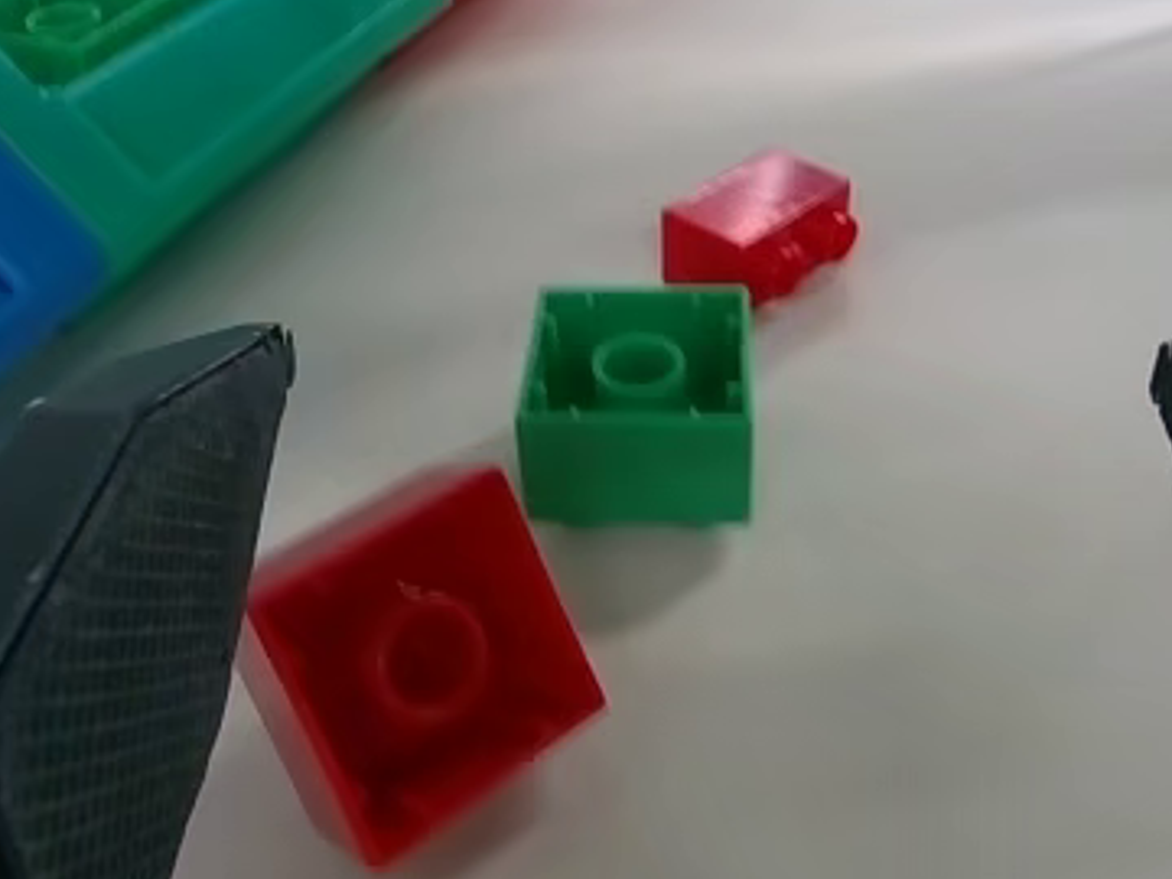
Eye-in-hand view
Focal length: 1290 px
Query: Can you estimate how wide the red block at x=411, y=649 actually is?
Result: 0.035 metres
